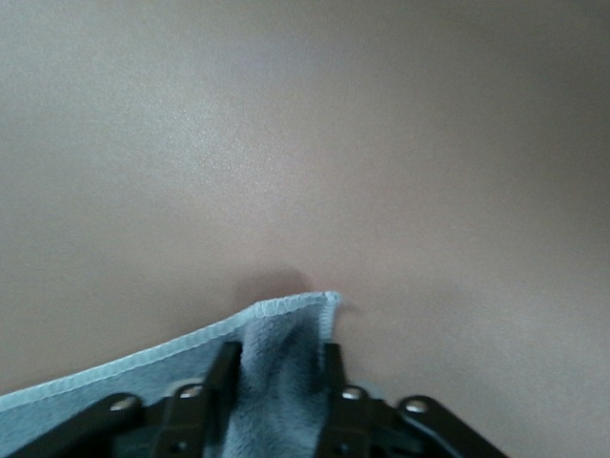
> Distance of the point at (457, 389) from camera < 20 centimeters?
yes
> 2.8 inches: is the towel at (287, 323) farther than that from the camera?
yes
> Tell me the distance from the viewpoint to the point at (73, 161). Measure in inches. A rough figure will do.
6 inches
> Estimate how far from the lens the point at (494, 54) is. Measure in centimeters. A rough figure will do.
17 centimeters
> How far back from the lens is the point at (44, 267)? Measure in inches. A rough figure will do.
6 inches
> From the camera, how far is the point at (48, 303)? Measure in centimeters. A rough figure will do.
16 centimeters
